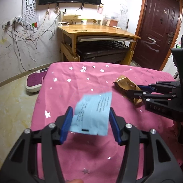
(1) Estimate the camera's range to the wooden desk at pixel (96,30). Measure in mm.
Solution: 724 mm
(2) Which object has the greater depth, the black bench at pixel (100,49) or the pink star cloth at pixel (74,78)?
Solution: the black bench
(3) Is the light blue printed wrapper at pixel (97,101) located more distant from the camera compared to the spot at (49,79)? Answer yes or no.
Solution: no
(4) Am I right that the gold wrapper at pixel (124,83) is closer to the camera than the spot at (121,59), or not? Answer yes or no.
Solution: yes
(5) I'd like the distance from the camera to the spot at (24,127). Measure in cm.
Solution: 71.4 cm
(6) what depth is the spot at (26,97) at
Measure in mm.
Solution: 975 mm
